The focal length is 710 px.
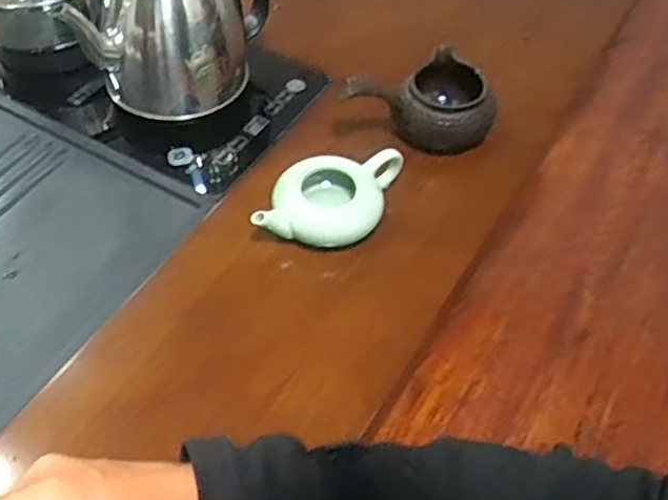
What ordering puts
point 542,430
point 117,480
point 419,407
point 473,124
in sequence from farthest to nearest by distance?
1. point 542,430
2. point 419,407
3. point 473,124
4. point 117,480

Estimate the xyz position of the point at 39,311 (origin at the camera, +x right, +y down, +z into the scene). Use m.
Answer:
(-0.233, 0.049, 0.540)

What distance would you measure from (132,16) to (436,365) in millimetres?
872

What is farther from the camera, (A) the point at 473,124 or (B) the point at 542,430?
(B) the point at 542,430

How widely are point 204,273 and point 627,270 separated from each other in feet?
3.874

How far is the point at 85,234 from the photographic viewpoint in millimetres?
590

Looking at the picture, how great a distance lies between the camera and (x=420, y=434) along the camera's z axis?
1.191 metres

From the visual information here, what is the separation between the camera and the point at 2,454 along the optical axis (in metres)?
0.452

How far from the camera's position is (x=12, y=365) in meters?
0.510

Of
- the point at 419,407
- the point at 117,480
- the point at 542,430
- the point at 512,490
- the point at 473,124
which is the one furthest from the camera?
the point at 542,430

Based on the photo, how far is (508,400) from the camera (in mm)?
1323

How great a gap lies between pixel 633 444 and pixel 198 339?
104.5 cm

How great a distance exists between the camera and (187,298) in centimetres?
54.0

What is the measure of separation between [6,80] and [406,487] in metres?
0.633

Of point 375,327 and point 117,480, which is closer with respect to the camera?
point 117,480

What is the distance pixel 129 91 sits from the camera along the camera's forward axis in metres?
0.633

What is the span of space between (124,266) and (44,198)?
115 mm

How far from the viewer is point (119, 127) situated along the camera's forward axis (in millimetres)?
769

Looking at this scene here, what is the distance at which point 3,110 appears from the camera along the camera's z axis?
0.676 metres

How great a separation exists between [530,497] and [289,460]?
11.7cm

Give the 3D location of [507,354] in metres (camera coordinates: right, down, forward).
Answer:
(0.311, 0.190, 1.304)

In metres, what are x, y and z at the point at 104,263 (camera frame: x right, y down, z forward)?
(-0.190, 0.011, 0.571)

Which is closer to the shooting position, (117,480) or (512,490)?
(117,480)
